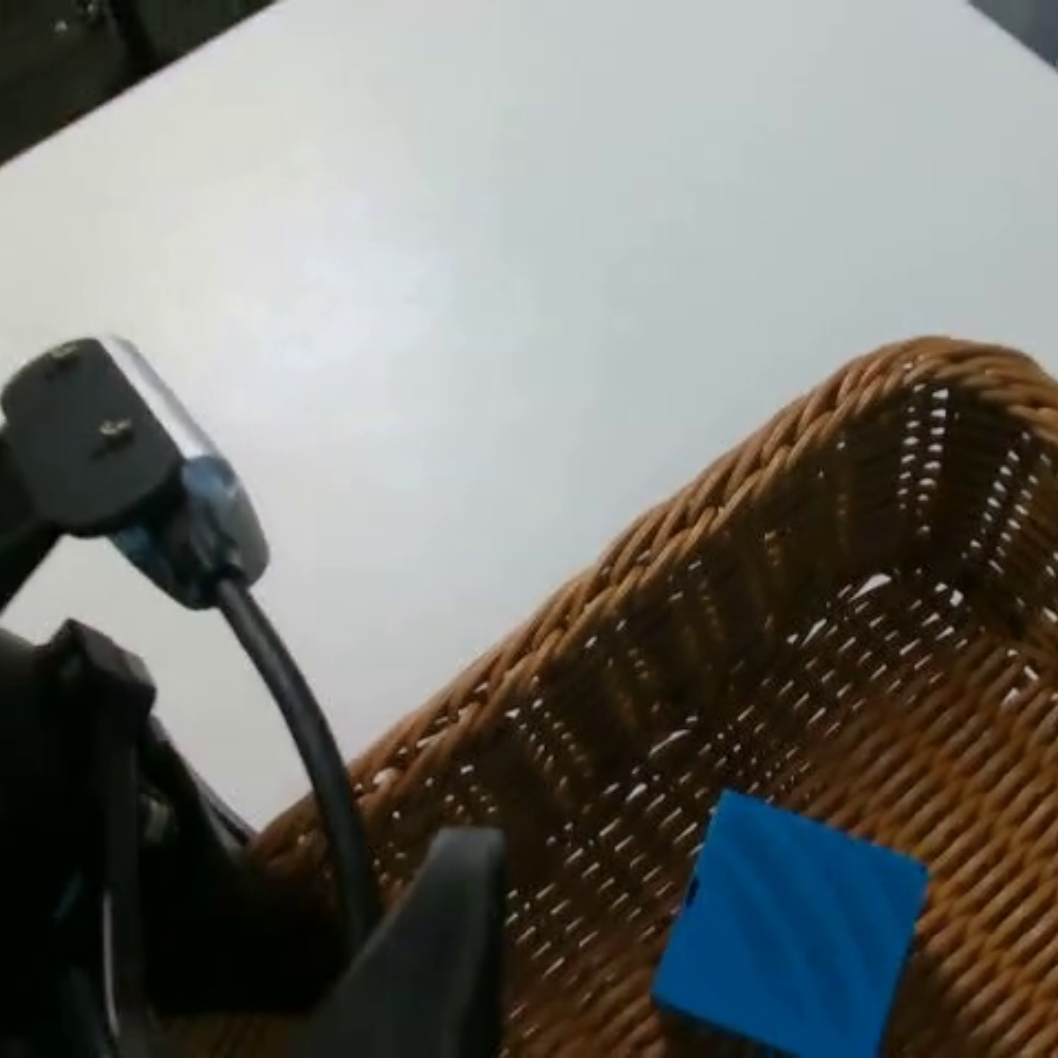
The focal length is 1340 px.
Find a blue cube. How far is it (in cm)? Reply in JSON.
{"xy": [794, 926], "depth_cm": 32.2}
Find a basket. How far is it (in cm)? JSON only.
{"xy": [931, 622], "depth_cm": 43.2}
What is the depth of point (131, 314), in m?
0.57
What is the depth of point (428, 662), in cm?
49.2
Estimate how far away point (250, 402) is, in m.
0.55
